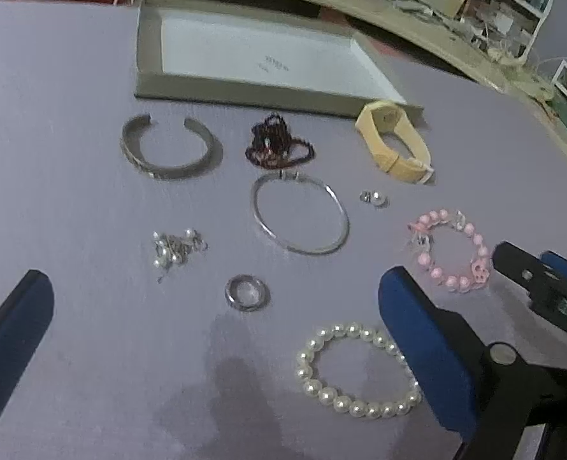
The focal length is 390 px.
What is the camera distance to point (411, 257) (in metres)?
0.280

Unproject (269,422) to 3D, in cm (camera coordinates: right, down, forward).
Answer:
(-0.3, 9.5, 17.7)

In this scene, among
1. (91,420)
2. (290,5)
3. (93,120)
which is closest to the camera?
(91,420)

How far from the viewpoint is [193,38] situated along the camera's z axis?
15.32 inches

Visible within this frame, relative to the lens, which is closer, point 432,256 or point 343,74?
point 432,256

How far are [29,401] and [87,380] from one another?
0.031 metres

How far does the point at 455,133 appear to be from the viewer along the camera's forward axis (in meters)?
0.441

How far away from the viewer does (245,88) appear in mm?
312

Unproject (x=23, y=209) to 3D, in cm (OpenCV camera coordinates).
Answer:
(-15.4, -0.7, 19.7)

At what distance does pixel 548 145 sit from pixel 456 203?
0.388m

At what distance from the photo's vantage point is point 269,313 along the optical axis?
216mm

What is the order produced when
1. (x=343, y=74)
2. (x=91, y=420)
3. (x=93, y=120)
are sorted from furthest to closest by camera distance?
(x=343, y=74), (x=93, y=120), (x=91, y=420)

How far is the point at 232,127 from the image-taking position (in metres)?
0.309

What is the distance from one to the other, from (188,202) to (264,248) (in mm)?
57

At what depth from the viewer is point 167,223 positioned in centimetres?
23.0

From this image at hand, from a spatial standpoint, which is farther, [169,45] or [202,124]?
[169,45]

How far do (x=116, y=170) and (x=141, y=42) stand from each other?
182 millimetres

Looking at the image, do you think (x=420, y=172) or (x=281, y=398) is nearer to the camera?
(x=281, y=398)

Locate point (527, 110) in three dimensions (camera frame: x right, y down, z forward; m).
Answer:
(0.491, -0.206, 0.638)

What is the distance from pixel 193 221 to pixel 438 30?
0.925 metres

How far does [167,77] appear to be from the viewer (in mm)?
284

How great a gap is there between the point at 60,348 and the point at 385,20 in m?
0.848

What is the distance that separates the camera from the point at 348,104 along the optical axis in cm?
35.5
